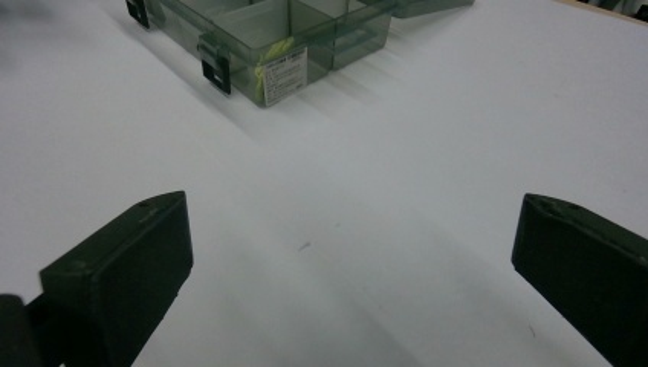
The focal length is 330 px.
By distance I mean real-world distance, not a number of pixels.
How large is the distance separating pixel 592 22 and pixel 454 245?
12.33 inches

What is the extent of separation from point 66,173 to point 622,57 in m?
0.411

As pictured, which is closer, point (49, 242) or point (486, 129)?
point (49, 242)

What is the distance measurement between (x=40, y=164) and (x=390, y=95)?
21.2 cm

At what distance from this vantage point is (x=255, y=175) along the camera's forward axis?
179 mm

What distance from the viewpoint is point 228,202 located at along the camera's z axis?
167mm

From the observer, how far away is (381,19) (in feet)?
0.787

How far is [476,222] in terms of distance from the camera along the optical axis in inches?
6.50

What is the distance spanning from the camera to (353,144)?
19.7 cm

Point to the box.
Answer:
[274,38]

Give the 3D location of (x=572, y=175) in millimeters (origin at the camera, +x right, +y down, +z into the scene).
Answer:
(142, -5, 188)

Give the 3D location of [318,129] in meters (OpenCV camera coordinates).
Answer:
(-0.003, -0.033, 0.204)

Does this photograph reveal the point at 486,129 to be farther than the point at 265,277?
Yes

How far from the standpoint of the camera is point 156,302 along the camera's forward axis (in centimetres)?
7.2

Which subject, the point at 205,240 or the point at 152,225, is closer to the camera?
the point at 152,225

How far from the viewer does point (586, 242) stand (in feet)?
0.229

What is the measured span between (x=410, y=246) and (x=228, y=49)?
14.9cm

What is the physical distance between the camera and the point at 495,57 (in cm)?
26.8
